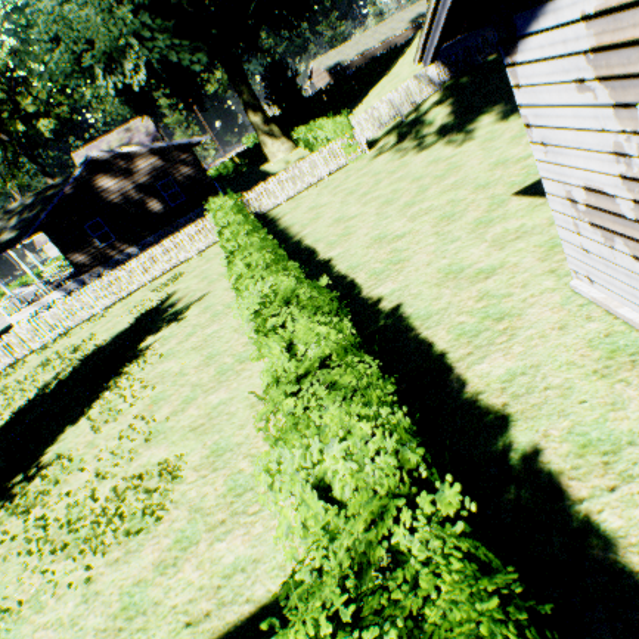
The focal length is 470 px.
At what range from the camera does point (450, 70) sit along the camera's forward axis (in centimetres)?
2579

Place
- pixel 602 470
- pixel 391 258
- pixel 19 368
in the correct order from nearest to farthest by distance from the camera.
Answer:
pixel 602 470
pixel 391 258
pixel 19 368

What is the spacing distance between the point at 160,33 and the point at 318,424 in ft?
119

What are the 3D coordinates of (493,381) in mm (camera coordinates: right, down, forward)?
(2222, 784, 5779)

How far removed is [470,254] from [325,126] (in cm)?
1719

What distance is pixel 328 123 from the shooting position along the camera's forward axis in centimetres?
2354

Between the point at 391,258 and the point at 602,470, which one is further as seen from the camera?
the point at 391,258

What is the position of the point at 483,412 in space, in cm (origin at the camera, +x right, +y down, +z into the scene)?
(197, 111, 545)

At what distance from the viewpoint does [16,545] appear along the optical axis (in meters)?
8.87

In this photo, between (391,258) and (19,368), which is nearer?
(391,258)

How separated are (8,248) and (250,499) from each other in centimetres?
2970

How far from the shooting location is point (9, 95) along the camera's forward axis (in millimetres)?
48794

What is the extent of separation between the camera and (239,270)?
372 inches

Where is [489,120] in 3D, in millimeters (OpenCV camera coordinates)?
(6453, -7532, 17169)

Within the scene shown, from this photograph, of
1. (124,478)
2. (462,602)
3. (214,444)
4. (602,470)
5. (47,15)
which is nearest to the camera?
(462,602)

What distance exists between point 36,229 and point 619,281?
1287 inches

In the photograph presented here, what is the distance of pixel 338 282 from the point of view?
11327 mm

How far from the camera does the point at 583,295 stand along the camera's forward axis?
6.03 meters

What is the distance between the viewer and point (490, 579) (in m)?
2.22

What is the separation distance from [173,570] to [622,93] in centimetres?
703

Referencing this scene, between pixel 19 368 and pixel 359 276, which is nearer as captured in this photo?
pixel 359 276

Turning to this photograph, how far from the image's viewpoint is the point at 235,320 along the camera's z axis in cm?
1286

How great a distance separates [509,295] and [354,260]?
5.43 metres
